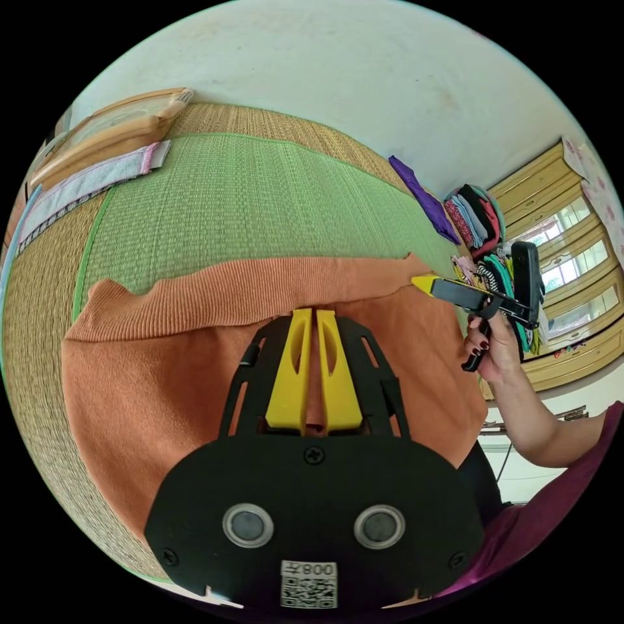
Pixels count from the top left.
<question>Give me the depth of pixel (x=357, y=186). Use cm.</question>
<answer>The photo places pixel (x=357, y=186) at a depth of 55.6 cm.</answer>
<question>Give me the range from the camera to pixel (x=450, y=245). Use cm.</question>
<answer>The distance between the lens and pixel (x=450, y=245) is 96.7 cm.</answer>
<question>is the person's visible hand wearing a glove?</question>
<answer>No, the hand is bare.</answer>
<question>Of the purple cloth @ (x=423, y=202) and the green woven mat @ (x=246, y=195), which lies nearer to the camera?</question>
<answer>When the purple cloth @ (x=423, y=202) and the green woven mat @ (x=246, y=195) are compared by distance to the camera, the closer is the green woven mat.</answer>
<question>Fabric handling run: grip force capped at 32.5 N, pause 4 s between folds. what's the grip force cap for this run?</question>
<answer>The grip force cap is 32.5 N.</answer>
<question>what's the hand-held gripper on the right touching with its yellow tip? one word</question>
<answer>Garment</answer>
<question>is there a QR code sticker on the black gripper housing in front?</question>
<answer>Yes, near the bottom</answer>
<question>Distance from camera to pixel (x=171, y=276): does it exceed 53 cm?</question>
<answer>no</answer>
